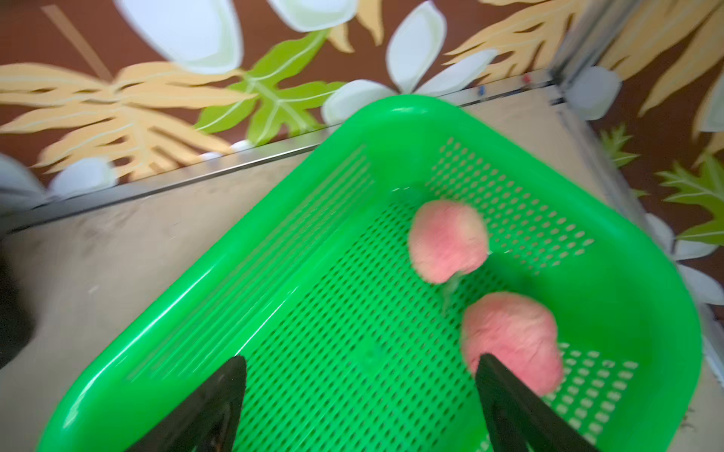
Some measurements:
how far do the fingers have to go forward to get to the green leaf near 614,138 Answer: About 28.7 cm
Q: Based on the wrist camera image, which vertical direction must the end effector shift to point directly at the green leaf near 614,138? Answer: Up
Is the target, the green leaf near 614,138, left or right of where the fingers are? Answer: Right
